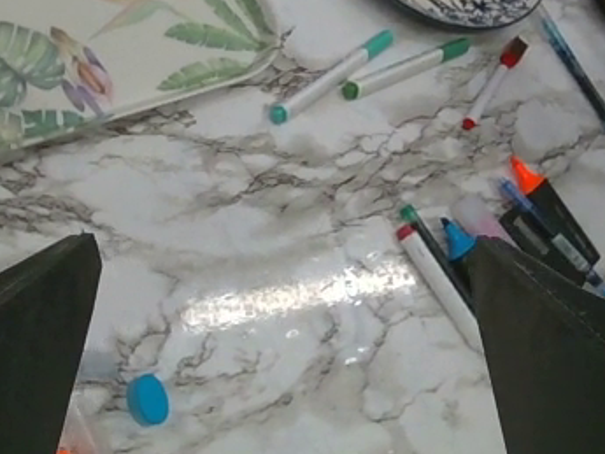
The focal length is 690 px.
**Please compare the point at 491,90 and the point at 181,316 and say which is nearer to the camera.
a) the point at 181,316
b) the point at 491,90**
a) the point at 181,316

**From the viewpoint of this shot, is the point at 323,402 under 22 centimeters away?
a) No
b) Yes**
a) No

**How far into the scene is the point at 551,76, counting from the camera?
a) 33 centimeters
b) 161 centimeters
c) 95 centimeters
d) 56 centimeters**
d) 56 centimeters

